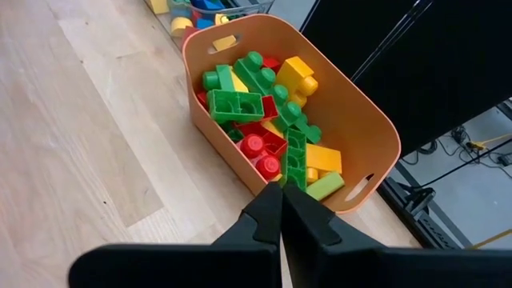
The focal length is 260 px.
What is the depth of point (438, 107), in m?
1.277
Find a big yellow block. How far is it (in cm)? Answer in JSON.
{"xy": [322, 157], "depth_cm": 38.9}
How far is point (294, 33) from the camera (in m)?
0.381
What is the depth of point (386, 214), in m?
0.415
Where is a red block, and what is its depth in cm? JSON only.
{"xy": [269, 104], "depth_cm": 35.9}
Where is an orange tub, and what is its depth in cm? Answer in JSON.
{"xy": [354, 124], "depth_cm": 37.5}
